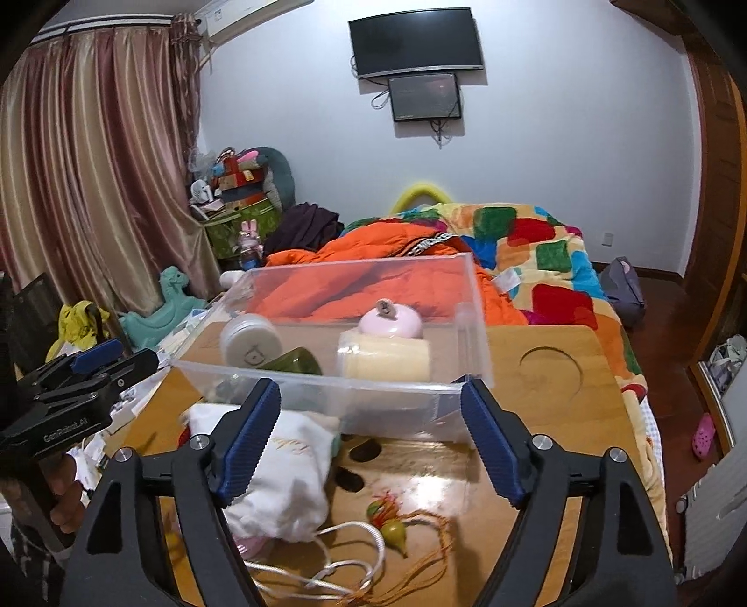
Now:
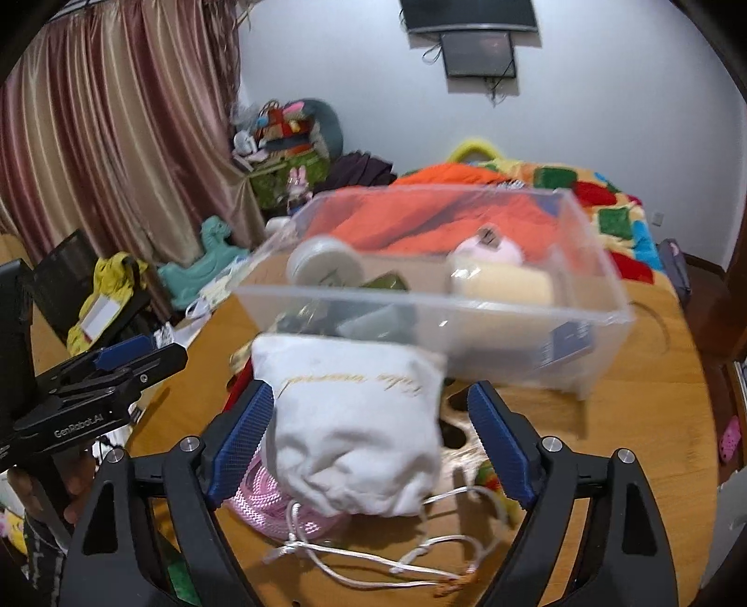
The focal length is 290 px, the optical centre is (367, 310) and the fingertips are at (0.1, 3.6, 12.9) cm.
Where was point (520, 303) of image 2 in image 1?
[390, 379]
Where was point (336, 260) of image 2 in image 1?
[257, 336]
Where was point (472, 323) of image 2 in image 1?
[353, 395]
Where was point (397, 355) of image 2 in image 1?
[292, 420]
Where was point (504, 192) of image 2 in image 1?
[416, 258]
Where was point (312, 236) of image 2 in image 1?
[241, 311]
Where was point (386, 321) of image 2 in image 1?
[287, 393]
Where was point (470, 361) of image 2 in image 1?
[364, 421]
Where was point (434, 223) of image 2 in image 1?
[356, 287]
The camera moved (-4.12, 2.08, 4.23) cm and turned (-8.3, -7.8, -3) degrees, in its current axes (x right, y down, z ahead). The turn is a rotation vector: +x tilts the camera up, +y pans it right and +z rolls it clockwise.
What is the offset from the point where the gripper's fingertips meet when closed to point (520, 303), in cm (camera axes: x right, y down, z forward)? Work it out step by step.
Same point in image 1: (390, 379)
Lens distortion: too large to triangulate
Depth ~ 14.4 cm
Right of the camera ~ 8.5 cm
Down from the camera ~ -0.4 cm
From the fingertips = (right, down, depth) - fingertips = (8.5, -0.4, 14.4) - (0.1, 3.6, 12.9) = (8.4, -4.0, 1.5) cm
If I closed now, would that point be between the fingertips? no
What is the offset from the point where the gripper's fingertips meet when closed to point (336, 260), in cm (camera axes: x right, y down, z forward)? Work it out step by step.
Same point in image 1: (257, 336)
Lens distortion: too large to triangulate
Depth ~ 22.0 cm
Right of the camera = (x - centre x) * depth / focal length = (336 - 367) * 22.0 / 290 = -2.4 cm
Down from the camera = (y - centre y) * depth / focal length = (260 - 310) * 22.0 / 290 = -3.8 cm
From the fingertips = (right, down, depth) - fingertips = (-2.4, -3.8, 22.0) - (0.1, 3.6, 12.9) = (-2.5, -7.4, 9.1) cm
If I closed now, would that point be between the fingertips? no
